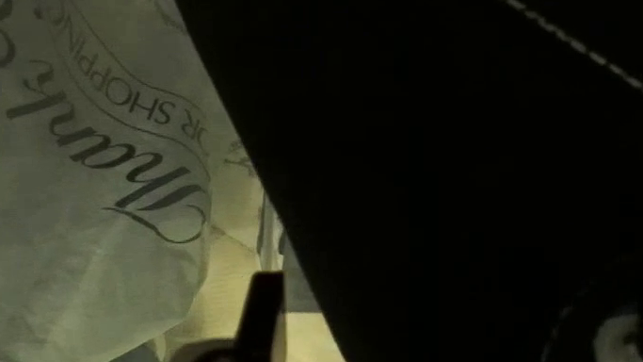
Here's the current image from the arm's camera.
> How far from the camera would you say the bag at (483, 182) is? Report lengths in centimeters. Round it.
19 cm
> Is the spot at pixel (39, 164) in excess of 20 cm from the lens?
yes
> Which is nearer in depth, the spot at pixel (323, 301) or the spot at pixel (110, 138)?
the spot at pixel (323, 301)
